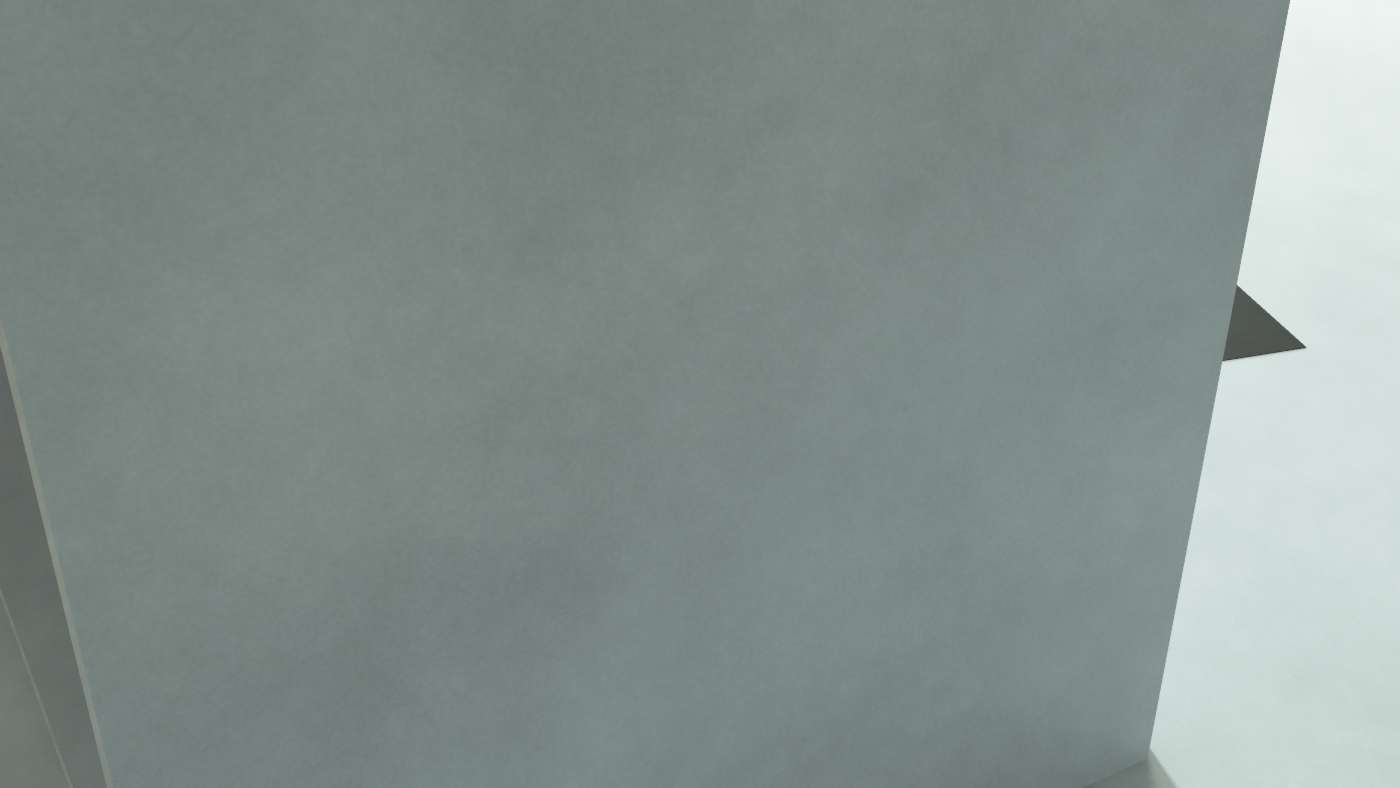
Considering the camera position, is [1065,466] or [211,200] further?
[1065,466]

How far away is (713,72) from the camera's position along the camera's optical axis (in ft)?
0.791

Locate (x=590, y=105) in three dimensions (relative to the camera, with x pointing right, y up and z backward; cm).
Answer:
(-1.4, 3.8, -23.4)

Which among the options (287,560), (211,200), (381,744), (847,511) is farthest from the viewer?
(847,511)

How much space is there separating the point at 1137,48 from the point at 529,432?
0.113 metres

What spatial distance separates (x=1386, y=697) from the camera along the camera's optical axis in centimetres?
39.8

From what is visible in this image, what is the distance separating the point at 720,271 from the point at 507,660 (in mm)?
69

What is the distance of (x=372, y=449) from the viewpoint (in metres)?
0.243

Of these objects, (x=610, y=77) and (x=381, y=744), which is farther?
(x=381, y=744)

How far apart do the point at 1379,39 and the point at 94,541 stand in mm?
643

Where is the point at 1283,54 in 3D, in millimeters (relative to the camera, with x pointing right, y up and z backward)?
(236, 138, -722)

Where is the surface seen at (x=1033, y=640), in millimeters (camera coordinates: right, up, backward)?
(64, -47, -340)

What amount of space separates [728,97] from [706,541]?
75 millimetres

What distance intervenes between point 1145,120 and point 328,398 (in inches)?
5.47

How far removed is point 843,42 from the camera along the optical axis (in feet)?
0.819

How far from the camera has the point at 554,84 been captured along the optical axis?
0.753 feet

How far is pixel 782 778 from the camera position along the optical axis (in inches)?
12.67

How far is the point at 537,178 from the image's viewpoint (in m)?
0.235

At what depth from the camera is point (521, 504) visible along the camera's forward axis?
0.855ft

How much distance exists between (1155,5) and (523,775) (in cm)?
15.8

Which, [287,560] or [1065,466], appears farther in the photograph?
[1065,466]

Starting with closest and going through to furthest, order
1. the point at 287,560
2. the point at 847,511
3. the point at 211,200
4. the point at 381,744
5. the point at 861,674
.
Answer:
the point at 211,200 → the point at 287,560 → the point at 381,744 → the point at 847,511 → the point at 861,674

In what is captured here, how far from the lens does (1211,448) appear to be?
0.481 meters
